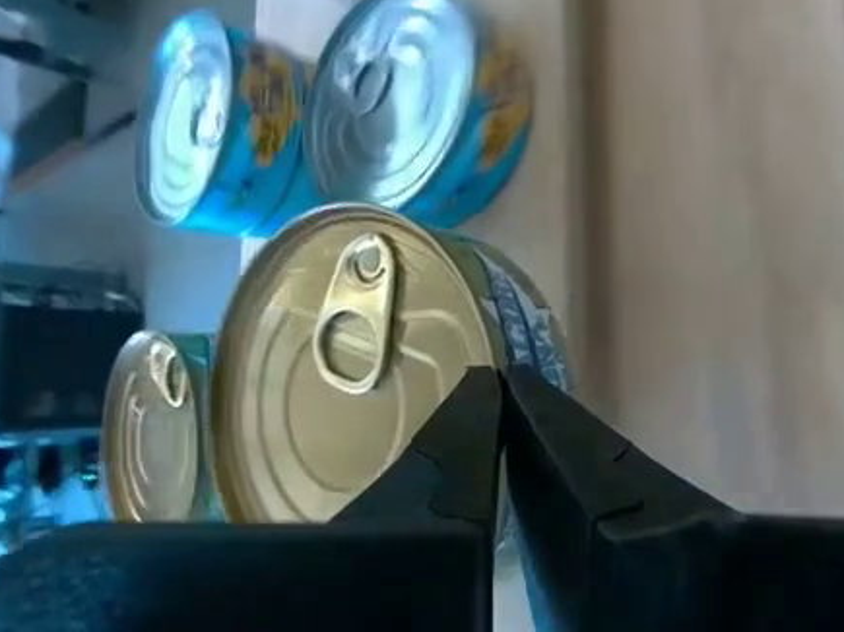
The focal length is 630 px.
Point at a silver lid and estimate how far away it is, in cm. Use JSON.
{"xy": [191, 82], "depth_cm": 24.5}
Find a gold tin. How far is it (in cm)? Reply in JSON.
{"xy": [367, 313], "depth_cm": 14.6}
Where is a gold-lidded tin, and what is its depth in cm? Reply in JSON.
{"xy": [156, 450], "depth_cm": 23.3}
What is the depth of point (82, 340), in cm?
240.8
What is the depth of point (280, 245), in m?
0.163
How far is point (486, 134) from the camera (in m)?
0.199
